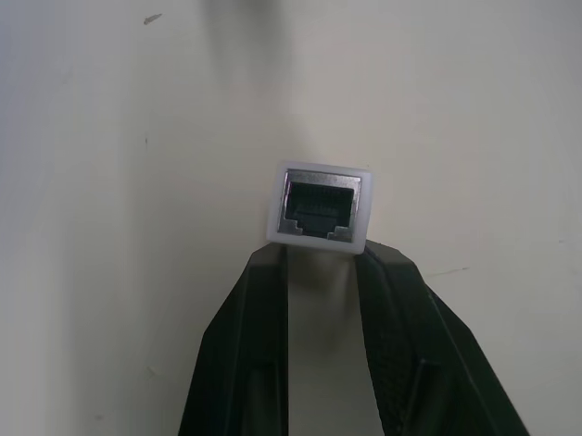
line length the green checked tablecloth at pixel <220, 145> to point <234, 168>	not in frame
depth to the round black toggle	no round black toggle in this image
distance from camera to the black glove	no black glove in this image
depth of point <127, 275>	10.6 centimetres
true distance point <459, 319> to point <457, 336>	0.4 centimetres
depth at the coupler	8.4 centimetres
